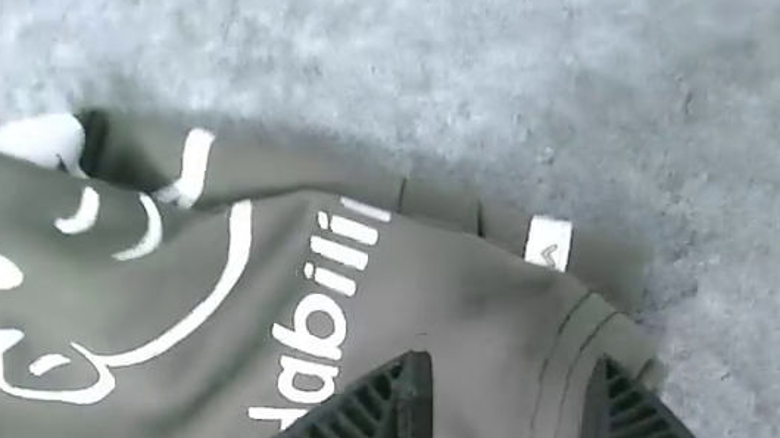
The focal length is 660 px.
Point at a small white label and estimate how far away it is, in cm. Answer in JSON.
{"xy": [546, 243], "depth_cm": 16.0}
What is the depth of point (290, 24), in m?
0.16
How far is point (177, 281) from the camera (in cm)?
15.0
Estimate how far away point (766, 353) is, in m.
0.18
